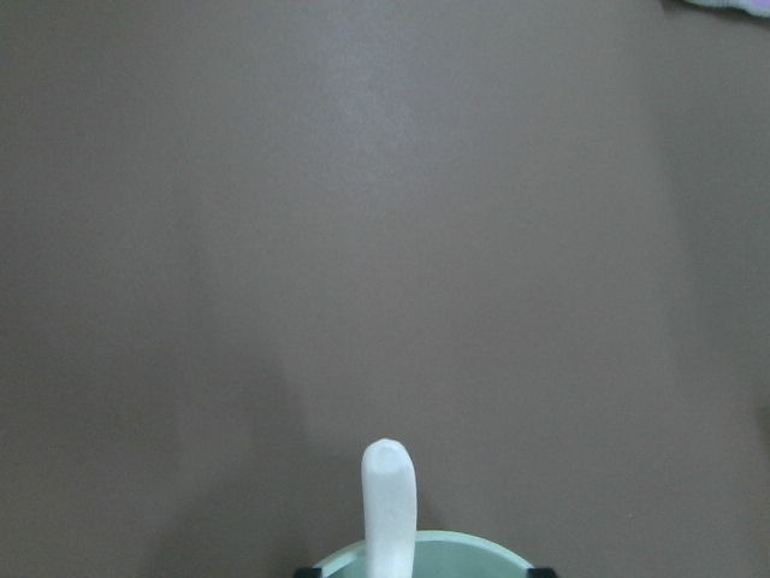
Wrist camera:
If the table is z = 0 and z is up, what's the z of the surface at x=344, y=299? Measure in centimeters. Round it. 0
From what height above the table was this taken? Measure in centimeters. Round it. 26
